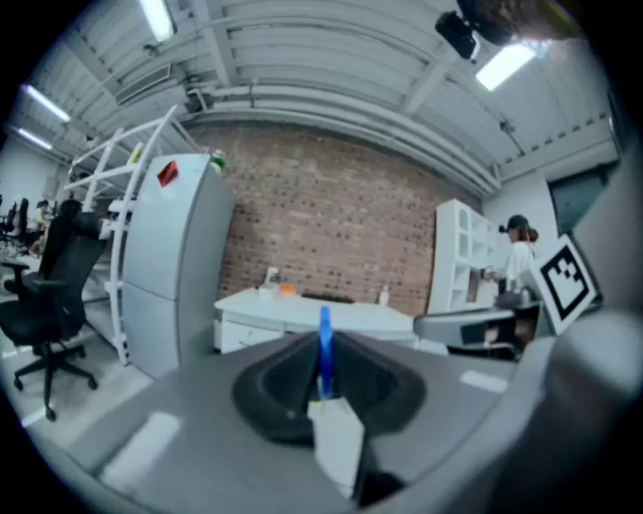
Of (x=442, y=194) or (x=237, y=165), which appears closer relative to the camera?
(x=237, y=165)

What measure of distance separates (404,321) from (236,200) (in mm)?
1659

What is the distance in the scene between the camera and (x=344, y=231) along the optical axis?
136.1cm

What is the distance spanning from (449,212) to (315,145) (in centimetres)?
160.1

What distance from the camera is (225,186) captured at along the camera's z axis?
945 mm

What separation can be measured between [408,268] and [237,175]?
1.944 m

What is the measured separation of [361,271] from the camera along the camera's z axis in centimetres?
136.3

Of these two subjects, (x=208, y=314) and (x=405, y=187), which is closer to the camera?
(x=208, y=314)

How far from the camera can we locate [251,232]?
124.3cm

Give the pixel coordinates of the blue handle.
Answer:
[324,350]

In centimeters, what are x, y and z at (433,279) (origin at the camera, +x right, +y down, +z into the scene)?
(120.5, 25.2, 141.0)

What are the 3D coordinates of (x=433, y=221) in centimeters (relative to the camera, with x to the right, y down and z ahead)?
(131.9, -41.4, 153.1)

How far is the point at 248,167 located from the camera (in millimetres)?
1266

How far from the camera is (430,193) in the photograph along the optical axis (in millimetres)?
1555

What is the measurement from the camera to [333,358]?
0.323ft

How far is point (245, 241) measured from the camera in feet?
4.040

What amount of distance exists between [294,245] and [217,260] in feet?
2.127

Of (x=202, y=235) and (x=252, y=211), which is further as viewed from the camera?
(x=252, y=211)
